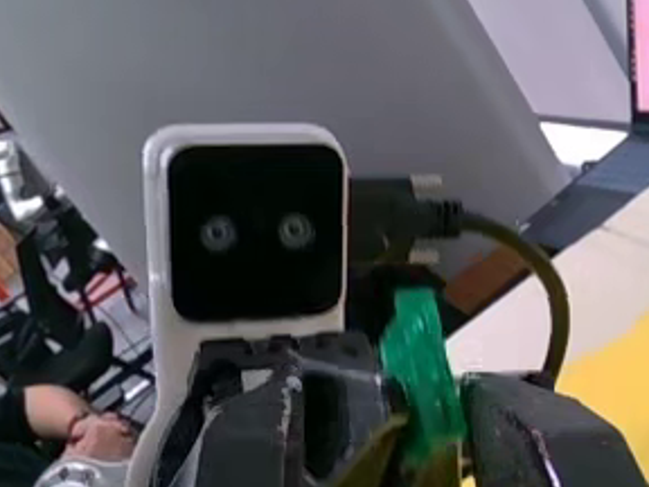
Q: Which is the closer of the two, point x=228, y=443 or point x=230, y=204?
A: Point x=228, y=443.
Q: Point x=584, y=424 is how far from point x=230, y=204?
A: 131 millimeters.
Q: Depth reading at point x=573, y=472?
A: 72 millimeters.
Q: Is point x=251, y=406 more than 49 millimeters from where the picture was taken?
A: Yes.
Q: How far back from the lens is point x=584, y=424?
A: 78 millimeters.
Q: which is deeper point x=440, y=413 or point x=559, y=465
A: Point x=440, y=413.
